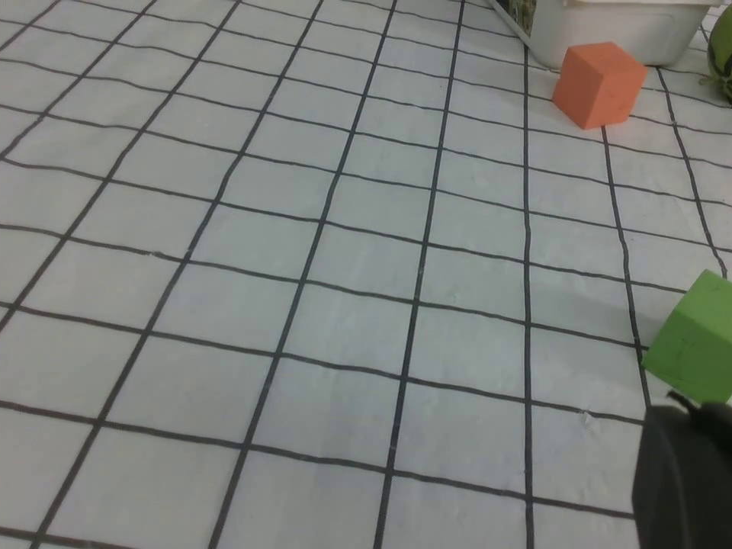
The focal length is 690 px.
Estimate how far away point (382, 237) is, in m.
0.306
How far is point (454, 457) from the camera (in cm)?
23.5
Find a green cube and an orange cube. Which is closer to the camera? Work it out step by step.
Green cube: at (713, 336), depth ≈ 25.3 cm
Orange cube: at (598, 85), depth ≈ 38.0 cm
Comparison: 25.3 < 38.0
Answer: green cube
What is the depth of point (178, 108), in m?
0.346
